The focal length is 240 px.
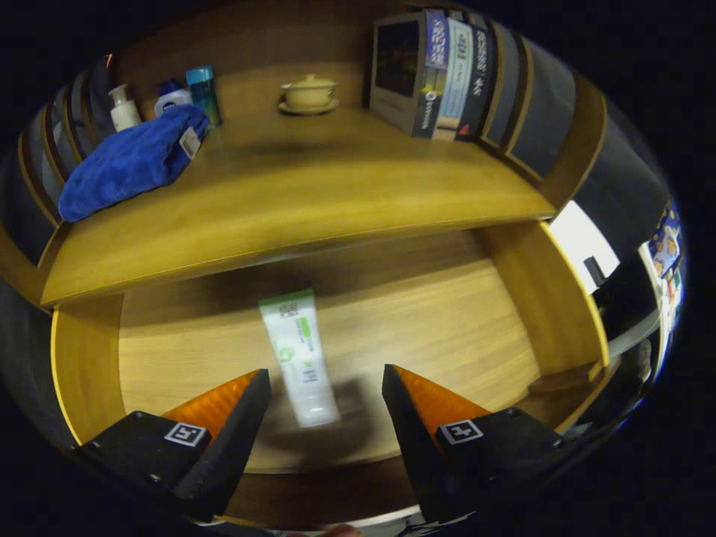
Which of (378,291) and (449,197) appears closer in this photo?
(449,197)

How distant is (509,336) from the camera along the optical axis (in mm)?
235

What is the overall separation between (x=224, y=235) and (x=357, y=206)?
0.094 m

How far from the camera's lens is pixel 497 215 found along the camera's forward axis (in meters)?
0.181

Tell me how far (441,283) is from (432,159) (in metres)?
0.155

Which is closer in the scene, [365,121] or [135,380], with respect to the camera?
[135,380]

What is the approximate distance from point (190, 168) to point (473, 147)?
1.188ft

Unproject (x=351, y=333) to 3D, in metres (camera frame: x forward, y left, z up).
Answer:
(0.226, 0.005, -0.070)

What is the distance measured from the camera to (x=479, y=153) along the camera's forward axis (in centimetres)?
26.7

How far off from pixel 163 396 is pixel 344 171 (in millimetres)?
324

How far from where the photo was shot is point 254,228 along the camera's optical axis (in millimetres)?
147

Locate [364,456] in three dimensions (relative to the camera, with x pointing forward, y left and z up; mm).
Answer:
(164, -14, -203)

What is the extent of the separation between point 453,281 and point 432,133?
225mm

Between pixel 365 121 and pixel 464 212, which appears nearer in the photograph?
pixel 464 212

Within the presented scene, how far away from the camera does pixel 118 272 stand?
0.370ft

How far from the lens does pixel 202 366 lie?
0.627 feet

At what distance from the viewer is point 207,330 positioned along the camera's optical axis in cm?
21.1

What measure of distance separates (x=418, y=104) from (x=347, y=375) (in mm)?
365

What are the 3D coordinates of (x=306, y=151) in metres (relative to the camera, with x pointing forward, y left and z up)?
(0.219, 0.048, 0.139)

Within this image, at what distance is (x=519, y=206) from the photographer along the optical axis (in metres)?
0.196

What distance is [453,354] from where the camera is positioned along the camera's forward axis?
0.221m
